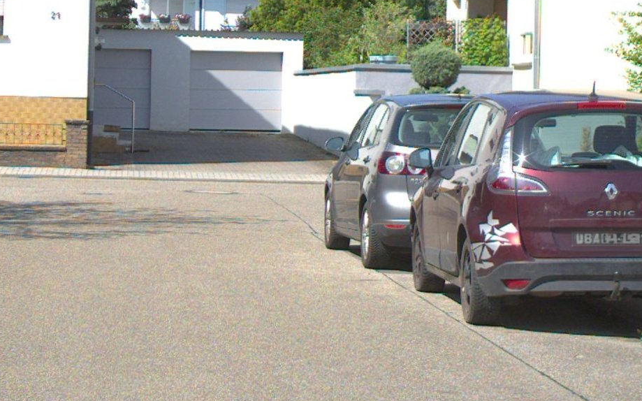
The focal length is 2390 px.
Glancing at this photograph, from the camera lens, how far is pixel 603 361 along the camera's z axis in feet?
47.5

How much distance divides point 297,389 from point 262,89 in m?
51.5

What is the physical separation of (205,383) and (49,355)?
67.2 inches

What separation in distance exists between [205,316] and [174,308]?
687 millimetres

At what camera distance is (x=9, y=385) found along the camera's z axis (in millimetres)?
12240

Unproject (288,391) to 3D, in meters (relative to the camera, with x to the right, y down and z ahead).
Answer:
(-0.17, 0.97, 12.27)

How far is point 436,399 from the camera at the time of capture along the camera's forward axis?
12.2m

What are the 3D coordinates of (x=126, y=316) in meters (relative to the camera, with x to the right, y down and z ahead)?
(-1.31, 0.77, 16.10)

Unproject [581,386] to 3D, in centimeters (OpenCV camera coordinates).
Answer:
(142, 101, 1317)

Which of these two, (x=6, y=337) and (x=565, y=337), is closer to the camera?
(x=6, y=337)

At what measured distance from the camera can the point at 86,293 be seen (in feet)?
58.5

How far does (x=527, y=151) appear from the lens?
16.3 m

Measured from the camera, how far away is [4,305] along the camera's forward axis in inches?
656

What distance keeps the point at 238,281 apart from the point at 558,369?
214 inches

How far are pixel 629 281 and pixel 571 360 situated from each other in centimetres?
173

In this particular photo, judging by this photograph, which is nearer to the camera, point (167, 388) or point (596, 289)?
point (167, 388)

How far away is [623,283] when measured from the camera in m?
16.0

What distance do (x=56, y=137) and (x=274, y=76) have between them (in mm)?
20093

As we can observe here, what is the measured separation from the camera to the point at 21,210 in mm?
28784

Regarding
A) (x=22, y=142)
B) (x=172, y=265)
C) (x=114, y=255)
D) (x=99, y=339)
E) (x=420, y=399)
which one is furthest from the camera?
(x=22, y=142)

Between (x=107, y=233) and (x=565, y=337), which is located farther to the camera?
(x=107, y=233)

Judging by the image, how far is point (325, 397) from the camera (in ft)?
39.5

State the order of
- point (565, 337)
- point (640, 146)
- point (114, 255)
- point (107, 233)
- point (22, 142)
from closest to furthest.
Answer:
point (565, 337), point (640, 146), point (114, 255), point (107, 233), point (22, 142)
